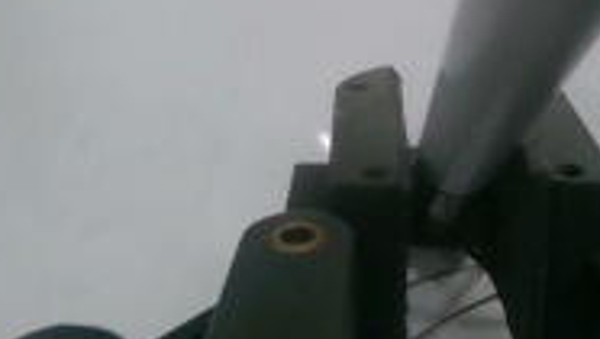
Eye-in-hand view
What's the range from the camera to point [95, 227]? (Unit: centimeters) 16.4 centimetres
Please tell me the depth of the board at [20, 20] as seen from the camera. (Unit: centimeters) 19.8 centimetres
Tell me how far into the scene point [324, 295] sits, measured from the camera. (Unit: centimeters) 6.4 centimetres
